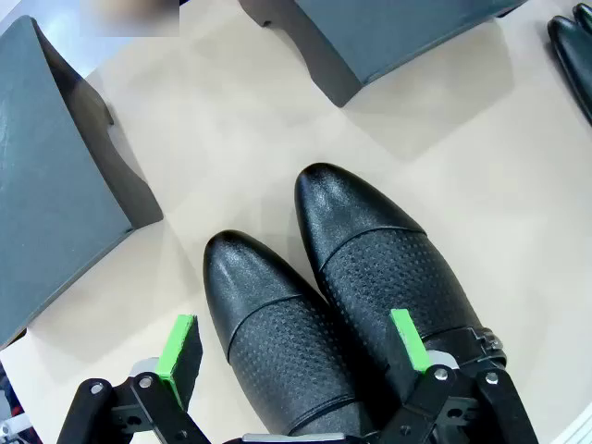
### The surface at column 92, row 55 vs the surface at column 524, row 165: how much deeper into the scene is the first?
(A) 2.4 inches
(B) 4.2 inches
A

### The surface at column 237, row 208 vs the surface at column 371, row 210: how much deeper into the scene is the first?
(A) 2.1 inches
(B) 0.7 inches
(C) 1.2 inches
A

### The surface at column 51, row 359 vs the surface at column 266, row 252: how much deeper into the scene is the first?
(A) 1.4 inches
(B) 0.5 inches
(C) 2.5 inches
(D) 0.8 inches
A

